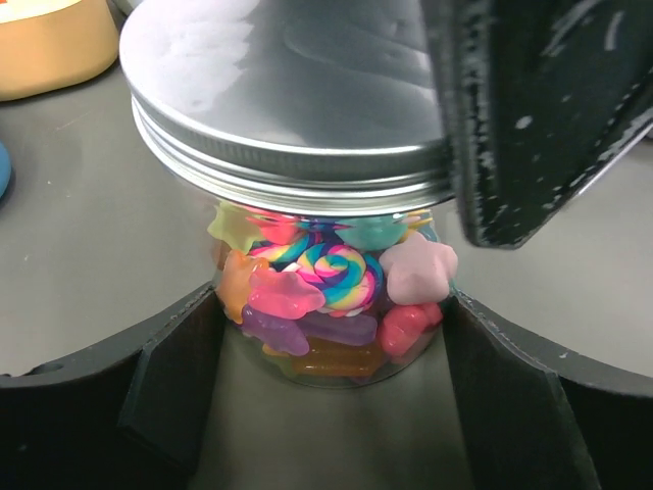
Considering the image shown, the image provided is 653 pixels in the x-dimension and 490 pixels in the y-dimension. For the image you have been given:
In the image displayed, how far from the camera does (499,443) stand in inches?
3.79

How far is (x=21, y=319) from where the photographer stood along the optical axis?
150 millimetres

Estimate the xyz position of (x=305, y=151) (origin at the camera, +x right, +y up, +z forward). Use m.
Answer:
(-0.004, 0.014, 0.060)

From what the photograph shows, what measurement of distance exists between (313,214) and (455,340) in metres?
0.084

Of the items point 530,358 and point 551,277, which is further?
point 551,277

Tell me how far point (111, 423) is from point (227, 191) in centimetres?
4.8

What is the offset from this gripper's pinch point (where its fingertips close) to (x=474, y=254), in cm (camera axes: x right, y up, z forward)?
(5.8, 1.5, 1.5)

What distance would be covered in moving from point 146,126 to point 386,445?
0.111 meters

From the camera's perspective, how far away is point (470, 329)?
0.115 m

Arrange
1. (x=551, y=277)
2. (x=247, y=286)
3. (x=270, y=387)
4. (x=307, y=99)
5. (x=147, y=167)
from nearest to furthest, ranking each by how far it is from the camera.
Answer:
(x=307, y=99) < (x=247, y=286) < (x=270, y=387) < (x=551, y=277) < (x=147, y=167)

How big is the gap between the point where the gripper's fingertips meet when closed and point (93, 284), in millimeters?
97

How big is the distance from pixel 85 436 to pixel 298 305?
0.163 ft

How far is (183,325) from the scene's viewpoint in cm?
10.6

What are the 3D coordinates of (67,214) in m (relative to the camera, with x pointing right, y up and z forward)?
(-0.120, 0.014, 0.179)

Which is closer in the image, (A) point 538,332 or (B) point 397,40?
(B) point 397,40

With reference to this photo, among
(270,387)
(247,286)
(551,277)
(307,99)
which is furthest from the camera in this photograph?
(551,277)

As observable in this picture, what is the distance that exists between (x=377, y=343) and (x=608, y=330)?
0.306ft

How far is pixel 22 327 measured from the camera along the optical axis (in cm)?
14.8

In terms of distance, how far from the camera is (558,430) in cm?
7.0

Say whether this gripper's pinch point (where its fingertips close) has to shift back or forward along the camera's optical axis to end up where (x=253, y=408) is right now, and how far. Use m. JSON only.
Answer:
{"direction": "back", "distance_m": 0.019}

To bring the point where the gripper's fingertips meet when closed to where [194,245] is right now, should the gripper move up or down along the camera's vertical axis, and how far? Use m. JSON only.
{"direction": "up", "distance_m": 0.019}

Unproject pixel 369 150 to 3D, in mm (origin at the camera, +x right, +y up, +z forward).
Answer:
(6, 14, 61)

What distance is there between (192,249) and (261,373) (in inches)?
2.43

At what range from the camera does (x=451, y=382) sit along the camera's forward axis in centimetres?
13.4

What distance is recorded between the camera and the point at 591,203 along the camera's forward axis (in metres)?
0.178

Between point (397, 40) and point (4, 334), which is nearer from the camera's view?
point (397, 40)

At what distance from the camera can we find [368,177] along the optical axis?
0.212 ft
